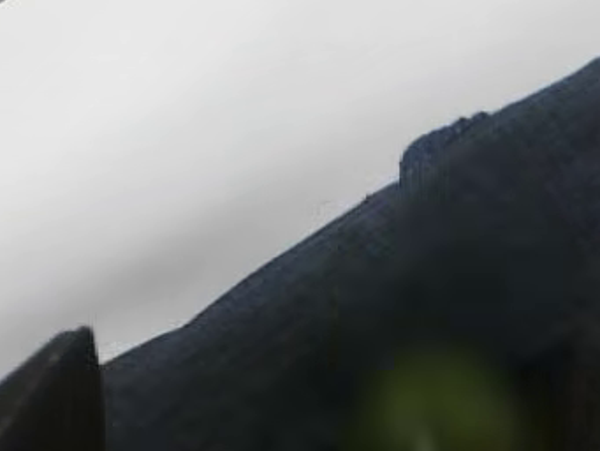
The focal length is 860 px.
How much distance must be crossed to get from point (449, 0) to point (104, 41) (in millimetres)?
221

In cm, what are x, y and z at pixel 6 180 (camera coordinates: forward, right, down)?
(51.1, -17.0, -2.6)

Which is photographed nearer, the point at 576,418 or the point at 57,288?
the point at 576,418

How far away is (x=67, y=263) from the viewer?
0.458m

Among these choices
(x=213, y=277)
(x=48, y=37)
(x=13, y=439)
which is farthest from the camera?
(x=48, y=37)

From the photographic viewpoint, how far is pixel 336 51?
1.518ft

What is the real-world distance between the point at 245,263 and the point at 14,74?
24.5 cm

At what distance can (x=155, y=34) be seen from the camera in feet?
1.738

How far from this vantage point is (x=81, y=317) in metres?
0.433

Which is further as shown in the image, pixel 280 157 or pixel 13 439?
pixel 280 157

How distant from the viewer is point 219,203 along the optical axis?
0.438 meters

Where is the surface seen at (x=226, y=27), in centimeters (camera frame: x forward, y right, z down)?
(50.7, -4.3, -11.7)

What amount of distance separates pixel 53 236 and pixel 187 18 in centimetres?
15.6

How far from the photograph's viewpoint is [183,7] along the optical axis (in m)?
0.533

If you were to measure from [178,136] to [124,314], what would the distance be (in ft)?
0.347

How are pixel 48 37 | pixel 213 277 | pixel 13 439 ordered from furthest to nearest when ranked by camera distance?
pixel 48 37, pixel 213 277, pixel 13 439

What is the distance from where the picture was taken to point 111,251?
450 mm

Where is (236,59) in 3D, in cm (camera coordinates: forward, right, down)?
(48.9, -3.6, -9.4)

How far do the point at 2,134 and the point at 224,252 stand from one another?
195mm

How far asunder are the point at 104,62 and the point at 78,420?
0.449 meters

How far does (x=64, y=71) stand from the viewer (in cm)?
54.5

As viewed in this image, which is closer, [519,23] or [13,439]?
[13,439]

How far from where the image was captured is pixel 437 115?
0.415 metres
